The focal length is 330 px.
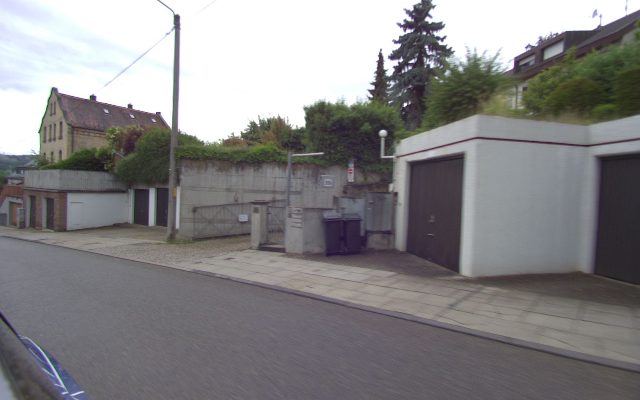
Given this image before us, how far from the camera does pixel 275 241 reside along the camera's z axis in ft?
31.0

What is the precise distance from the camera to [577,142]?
20.7 feet

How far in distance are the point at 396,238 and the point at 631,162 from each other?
4.83 meters

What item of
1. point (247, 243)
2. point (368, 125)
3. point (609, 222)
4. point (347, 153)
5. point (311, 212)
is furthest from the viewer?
point (347, 153)

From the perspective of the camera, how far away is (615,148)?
5.89 m

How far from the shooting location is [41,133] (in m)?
40.1

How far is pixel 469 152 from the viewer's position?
253 inches

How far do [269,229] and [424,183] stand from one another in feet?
14.7

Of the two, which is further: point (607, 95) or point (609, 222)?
point (607, 95)

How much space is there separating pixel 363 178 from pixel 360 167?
44cm

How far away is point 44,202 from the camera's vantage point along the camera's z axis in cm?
2244

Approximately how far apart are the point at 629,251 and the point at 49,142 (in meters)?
49.4

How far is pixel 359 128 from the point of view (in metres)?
12.9

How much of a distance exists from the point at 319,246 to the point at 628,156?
6273mm

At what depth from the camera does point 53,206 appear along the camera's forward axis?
70.8 ft

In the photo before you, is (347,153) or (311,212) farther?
(347,153)

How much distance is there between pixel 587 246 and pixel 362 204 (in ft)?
15.2

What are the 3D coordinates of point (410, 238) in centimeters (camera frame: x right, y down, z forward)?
(229, 95, 843)

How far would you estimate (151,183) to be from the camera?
2118 centimetres

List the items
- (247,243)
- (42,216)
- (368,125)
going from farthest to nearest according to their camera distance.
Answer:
(42,216), (368,125), (247,243)

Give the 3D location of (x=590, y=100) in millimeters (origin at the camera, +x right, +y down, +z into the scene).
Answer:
(7052, -2514, 8783)

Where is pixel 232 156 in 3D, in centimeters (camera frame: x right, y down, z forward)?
(-322, -157, 1227)
